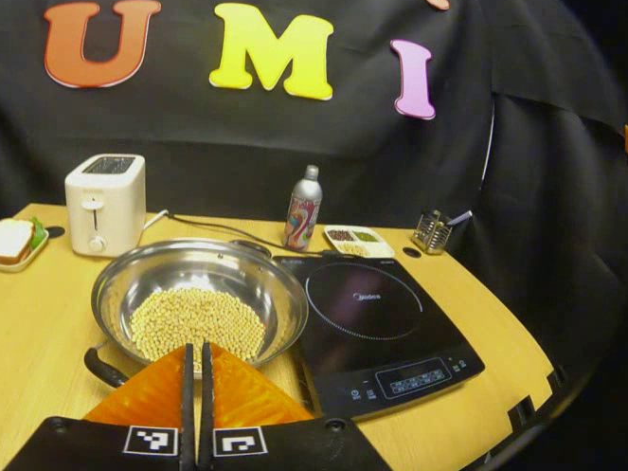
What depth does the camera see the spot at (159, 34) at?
It's roughly 523 mm from the lens.
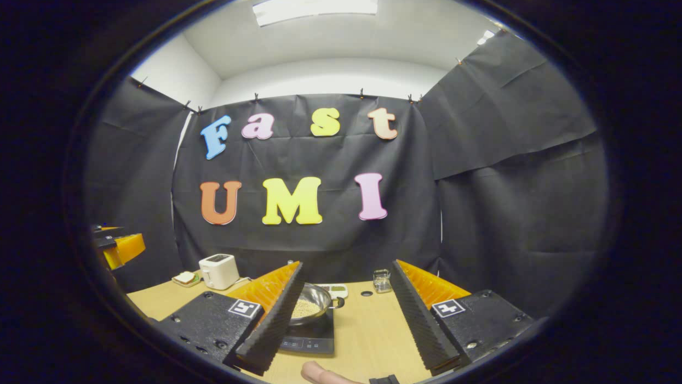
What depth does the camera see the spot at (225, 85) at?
It's roughly 1363 mm from the lens.
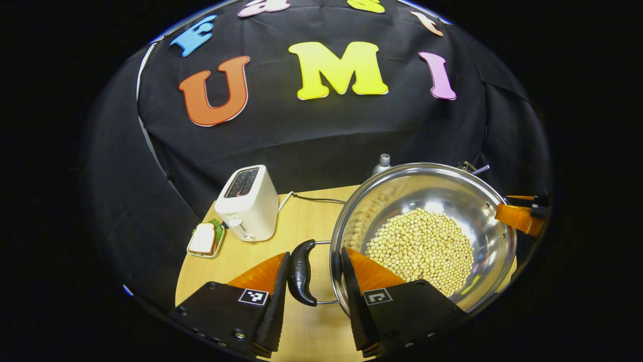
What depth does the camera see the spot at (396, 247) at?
It's roughly 186 mm from the lens.
